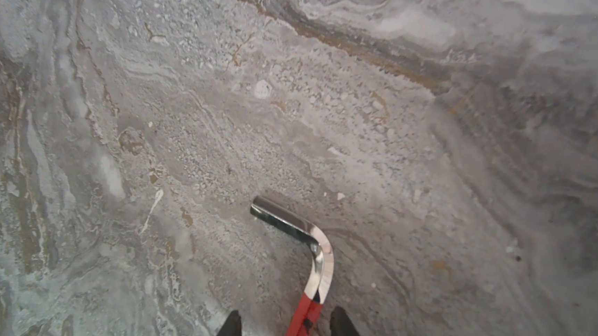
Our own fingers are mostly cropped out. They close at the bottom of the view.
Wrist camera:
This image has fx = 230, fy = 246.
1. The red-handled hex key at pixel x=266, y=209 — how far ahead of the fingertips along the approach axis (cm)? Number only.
4
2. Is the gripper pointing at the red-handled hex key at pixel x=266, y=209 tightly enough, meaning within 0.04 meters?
yep
